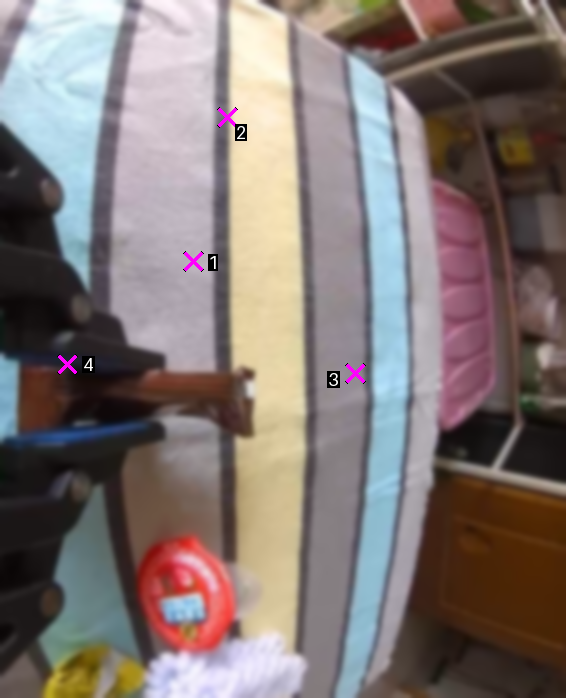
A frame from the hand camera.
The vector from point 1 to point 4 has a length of 0.078 meters.
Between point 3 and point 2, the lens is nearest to point 2.
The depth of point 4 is 0.078 meters.
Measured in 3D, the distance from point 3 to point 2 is 0.153 meters.
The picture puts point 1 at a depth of 0.145 meters.
